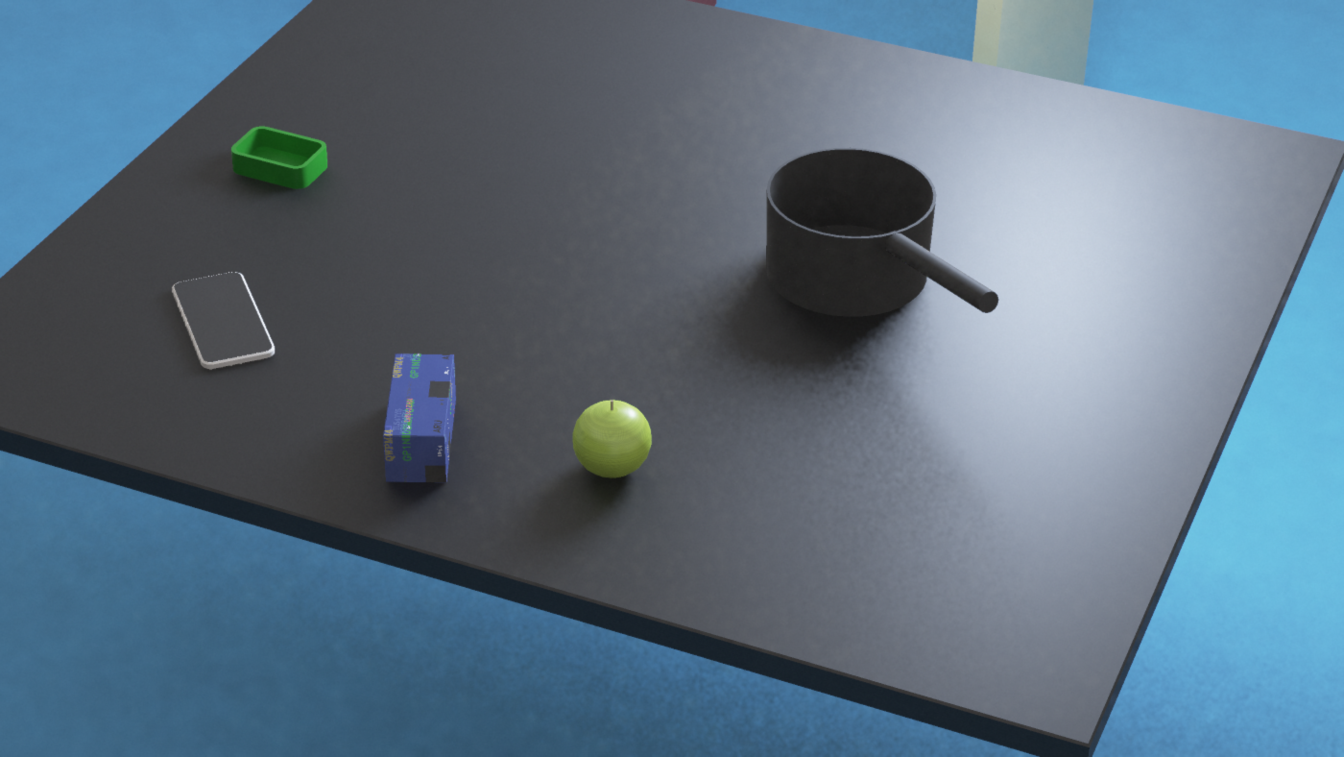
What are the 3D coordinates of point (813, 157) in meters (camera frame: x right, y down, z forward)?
(0.145, -0.227, 2.780)

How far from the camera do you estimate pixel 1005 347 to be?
266.8 cm

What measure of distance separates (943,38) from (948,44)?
0.069ft

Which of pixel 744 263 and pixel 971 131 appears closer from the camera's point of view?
pixel 744 263

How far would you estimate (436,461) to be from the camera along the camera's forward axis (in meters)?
2.469

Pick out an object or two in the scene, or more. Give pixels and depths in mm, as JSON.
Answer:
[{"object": "pot", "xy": [856, 208], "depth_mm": 2823}, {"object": "box", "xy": [420, 418], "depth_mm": 2473}]

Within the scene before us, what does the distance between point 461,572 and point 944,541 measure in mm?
432

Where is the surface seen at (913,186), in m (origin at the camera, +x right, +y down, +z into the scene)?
(0.247, -0.196, 2.768)

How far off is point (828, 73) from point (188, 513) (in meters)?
1.048

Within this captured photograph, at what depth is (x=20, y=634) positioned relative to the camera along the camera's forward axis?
10.904 ft

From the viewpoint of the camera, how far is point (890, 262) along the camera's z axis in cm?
267.7

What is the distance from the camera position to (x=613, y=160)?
294.0 cm

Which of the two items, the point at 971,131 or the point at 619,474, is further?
the point at 971,131

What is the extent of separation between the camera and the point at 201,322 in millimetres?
2671

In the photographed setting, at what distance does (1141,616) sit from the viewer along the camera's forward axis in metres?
2.347

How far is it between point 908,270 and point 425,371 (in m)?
0.505

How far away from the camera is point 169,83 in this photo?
4408mm

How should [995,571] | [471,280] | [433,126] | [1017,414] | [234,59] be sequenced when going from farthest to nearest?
[234,59] → [433,126] → [471,280] → [1017,414] → [995,571]
